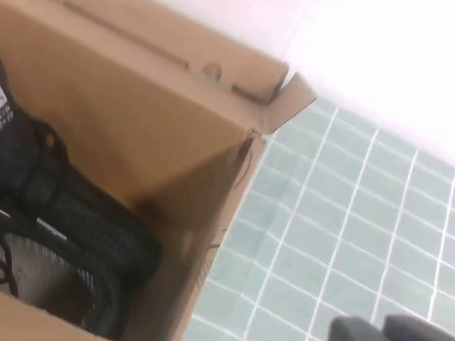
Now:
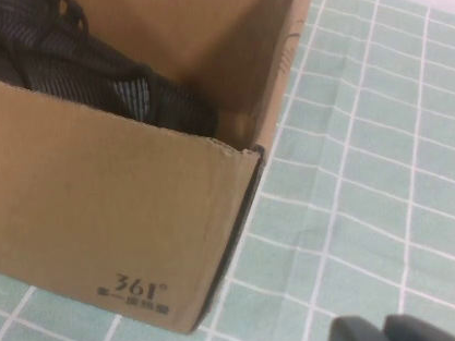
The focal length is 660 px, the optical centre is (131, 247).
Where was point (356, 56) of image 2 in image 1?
[299, 178]
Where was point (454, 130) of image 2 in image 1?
[362, 265]
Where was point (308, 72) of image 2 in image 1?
[253, 191]
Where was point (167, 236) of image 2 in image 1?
out of view
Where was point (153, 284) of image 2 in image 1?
out of view
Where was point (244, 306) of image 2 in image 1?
out of view
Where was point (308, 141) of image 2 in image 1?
[238, 264]
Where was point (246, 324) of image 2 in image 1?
out of view
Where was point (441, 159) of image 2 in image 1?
[343, 294]
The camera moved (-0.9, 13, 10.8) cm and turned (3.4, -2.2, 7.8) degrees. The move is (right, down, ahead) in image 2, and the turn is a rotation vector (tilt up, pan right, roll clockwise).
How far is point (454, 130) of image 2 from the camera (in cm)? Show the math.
Match in image 1: (362, 265)
Lens distortion: small
Corrected for the turn = (362, 265) rotated by (-3.4, 2.2, -7.8) degrees = (394, 271)
Shift in y = 271 - 130 = 141 px
Pixels from centre = 271 - 247 = 24 px
Depth = (focal length * move down - pixels from centre * move ahead) / shift = (660 * 13 - 24 * 10.8) / 141 = (8580 - 259.2) / 141 = 8320.8 / 141 = 59.0 cm
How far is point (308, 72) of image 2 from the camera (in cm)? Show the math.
Match in image 1: (253, 191)
Lens distortion: small
Corrected for the turn = (253, 191) rotated by (-3.4, 2.2, -7.8) degrees = (273, 212)
Shift in y = 212 - 72 = 140 px
Pixels from centre = 212 - 247 = -35 px
Depth = (focal length * move down - pixels from centre * move ahead) / shift = (660 * 13 - (-35) * 10.8) / 140 = (8580 - (-378)) / 140 = 8958 / 140 = 64.0 cm
